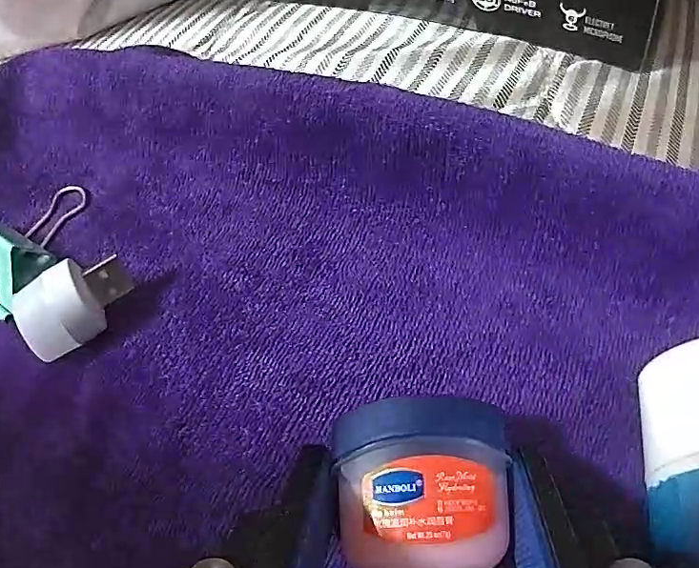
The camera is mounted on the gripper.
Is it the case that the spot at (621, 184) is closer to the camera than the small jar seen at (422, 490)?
no

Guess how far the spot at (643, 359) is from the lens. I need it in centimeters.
12.7 centimeters

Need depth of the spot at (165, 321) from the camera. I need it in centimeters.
15.9 centimeters

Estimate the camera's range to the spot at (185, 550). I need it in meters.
0.123 meters

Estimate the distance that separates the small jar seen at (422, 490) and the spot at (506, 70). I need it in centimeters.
16.6 centimeters

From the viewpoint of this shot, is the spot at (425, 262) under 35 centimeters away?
yes

